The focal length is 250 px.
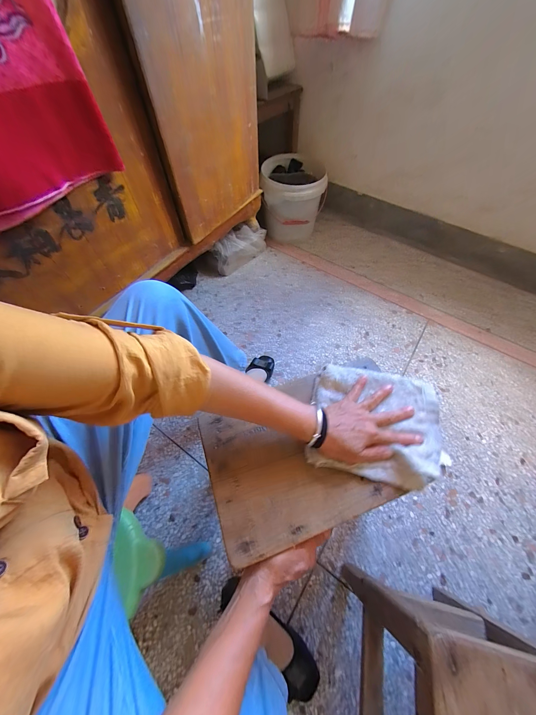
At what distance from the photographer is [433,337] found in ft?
2.960

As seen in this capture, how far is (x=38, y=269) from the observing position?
0.500 m

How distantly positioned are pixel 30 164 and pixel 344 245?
110.3 centimetres

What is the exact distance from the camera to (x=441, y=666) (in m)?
0.260

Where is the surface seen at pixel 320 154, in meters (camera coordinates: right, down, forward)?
(0.225, -0.878, 1.079)

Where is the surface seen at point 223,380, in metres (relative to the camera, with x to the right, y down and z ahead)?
(-0.051, 0.027, 0.288)

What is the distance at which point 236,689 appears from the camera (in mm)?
233

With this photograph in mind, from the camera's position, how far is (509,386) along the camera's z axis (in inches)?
31.58

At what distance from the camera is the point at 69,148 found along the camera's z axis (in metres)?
0.440

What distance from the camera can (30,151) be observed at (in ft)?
1.296

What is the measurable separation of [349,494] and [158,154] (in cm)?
77.4

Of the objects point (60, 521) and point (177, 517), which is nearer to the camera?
point (60, 521)

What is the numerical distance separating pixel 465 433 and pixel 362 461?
598 millimetres

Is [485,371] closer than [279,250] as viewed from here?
Yes

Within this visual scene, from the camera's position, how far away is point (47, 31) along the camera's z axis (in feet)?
1.149

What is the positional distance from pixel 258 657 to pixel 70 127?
0.922 metres

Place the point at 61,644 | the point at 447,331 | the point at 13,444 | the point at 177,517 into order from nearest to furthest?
the point at 13,444, the point at 61,644, the point at 177,517, the point at 447,331

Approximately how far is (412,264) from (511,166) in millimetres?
420

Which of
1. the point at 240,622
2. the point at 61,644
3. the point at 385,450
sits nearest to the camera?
the point at 61,644

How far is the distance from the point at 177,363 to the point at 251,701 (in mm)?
448

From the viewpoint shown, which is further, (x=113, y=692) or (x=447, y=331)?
(x=447, y=331)

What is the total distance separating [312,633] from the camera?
509 millimetres

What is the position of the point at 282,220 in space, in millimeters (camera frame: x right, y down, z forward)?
(61, -593, 1079)
